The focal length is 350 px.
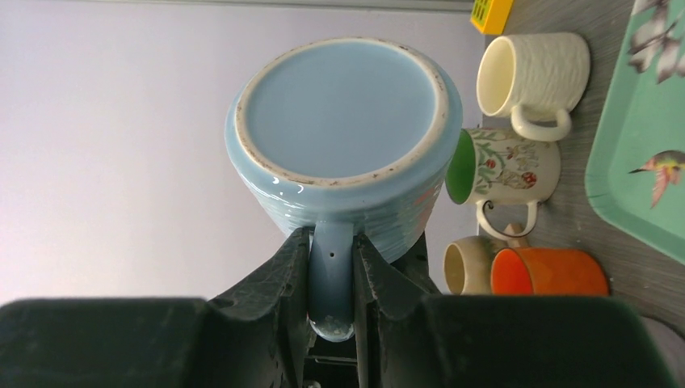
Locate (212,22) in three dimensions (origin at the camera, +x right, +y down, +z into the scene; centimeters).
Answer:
(-23.5, -33.0, 65.1)

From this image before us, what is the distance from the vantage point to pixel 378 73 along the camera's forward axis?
15.2cm

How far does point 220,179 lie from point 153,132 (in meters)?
0.152

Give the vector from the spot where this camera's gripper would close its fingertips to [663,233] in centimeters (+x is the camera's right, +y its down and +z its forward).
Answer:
(27.9, 1.2, 14.4)

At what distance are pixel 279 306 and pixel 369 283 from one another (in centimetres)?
2.5

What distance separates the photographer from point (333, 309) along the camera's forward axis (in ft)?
0.403

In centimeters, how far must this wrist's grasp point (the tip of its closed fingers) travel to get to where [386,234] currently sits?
2.4

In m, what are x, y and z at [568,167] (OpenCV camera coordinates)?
(0.273, -0.036, 0.411)

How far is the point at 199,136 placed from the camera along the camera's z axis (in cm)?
67.3

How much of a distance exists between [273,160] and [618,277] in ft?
1.243

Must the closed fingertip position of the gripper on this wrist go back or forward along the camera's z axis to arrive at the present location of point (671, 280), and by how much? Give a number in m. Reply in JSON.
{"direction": "forward", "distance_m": 0.143}

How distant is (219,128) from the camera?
2.210 feet

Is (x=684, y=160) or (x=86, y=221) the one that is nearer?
(x=684, y=160)

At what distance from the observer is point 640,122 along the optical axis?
314 millimetres

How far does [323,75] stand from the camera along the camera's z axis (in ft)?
0.518

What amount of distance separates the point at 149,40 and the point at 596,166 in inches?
28.86

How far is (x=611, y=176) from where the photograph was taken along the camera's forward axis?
34.7cm

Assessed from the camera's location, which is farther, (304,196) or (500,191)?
(500,191)

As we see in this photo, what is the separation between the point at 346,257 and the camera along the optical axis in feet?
0.417

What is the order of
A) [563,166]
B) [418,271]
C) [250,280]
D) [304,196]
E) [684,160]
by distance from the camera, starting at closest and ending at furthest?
[250,280] → [304,196] → [418,271] → [684,160] → [563,166]

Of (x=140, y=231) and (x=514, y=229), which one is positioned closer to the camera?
(x=514, y=229)

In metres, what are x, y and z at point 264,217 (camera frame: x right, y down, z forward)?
(-0.147, 0.039, 0.699)

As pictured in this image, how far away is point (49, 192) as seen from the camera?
0.672m

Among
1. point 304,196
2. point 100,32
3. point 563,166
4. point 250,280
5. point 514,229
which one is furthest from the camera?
point 100,32

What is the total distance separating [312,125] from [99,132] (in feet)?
2.268

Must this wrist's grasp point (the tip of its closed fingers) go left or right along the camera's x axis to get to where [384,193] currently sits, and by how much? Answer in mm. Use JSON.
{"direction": "right", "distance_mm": 20}

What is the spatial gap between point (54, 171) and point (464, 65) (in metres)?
0.826
